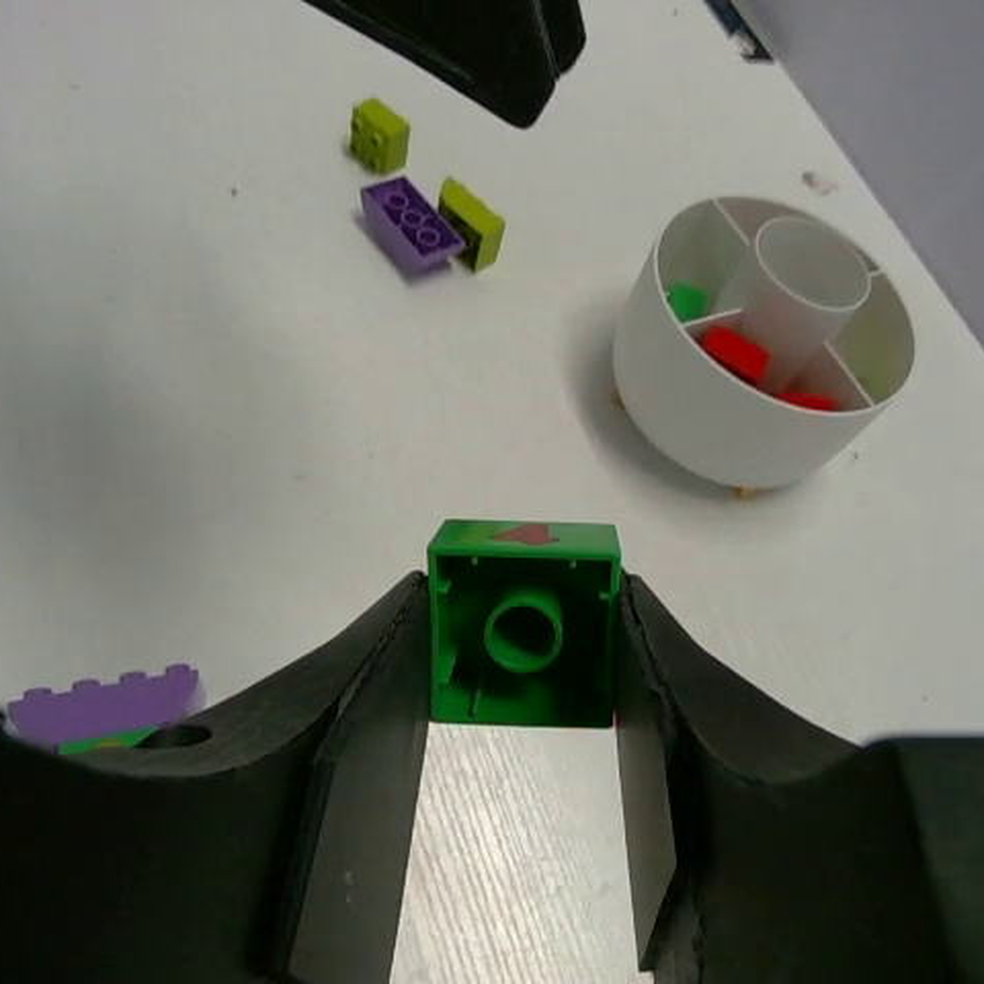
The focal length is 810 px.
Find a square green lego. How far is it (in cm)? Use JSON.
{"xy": [525, 593], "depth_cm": 13.2}
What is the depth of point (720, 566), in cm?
43.5
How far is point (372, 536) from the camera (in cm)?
38.9
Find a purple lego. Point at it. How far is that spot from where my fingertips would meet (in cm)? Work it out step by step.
Where the fingertips would meet: pixel (526, 593), depth ≈ 14.9 cm
Purple lego: pixel (411, 230), depth ≈ 47.0 cm
Ahead = object depth − fingertip depth = 47.0 − 14.9 = 32.1 cm
Right of the fingertips ≈ -8.1 cm
Down from the fingertips ≈ -17.7 cm
Straight-line distance = √(ahead² + right² + down²) = √(32.1² + (-8.1)² + (-17.7)²) = 37.5 cm
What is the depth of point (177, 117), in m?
0.49
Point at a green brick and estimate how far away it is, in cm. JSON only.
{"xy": [689, 302], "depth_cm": 44.5}
